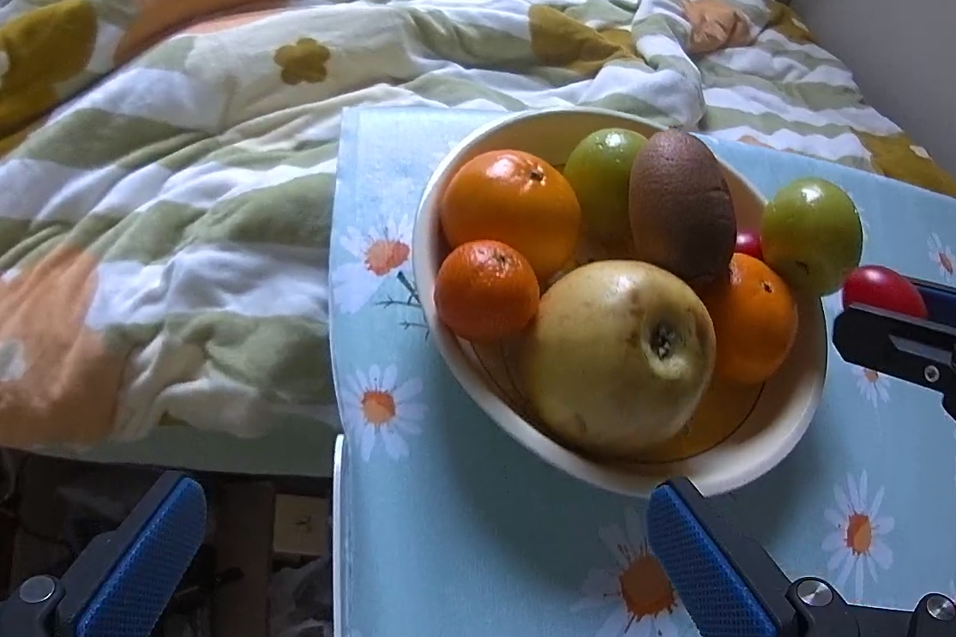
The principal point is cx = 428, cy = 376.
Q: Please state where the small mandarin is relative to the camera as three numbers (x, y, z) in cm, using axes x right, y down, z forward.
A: (1.9, -1.2, 17.3)
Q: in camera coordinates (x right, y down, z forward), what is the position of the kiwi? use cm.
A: (9.2, -4.4, 17.4)
